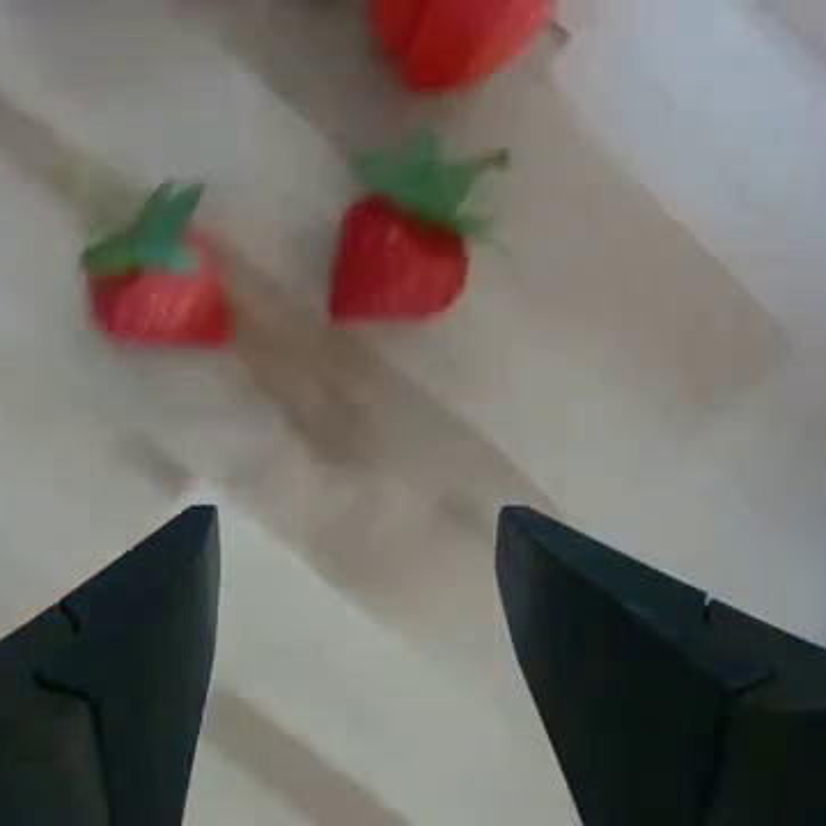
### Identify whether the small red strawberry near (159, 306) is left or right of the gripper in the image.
Left

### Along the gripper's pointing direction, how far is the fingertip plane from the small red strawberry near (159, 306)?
71mm

